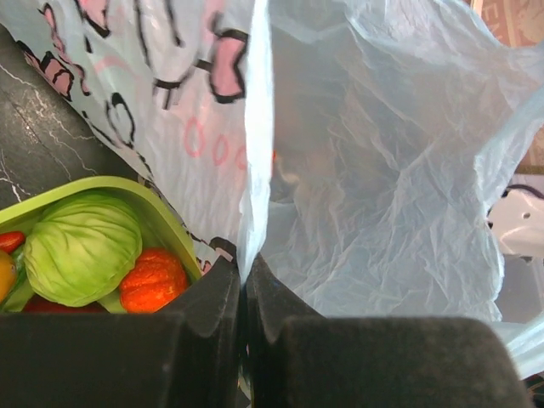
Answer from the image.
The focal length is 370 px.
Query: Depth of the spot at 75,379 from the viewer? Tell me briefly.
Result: I'd say 2.9 cm.
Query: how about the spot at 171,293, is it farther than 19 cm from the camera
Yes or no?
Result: yes
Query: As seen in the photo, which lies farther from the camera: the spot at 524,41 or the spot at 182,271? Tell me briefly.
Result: Farther: the spot at 524,41
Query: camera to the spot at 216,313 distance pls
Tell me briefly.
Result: The spot at 216,313 sits about 7.8 cm away.
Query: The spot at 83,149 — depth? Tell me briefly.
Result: Its depth is about 34.8 cm.
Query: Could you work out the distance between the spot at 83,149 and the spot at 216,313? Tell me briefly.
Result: roughly 33.0 cm
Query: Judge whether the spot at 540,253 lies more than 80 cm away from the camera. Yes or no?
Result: no
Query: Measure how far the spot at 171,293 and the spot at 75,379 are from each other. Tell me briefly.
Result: I get 32.1 cm.
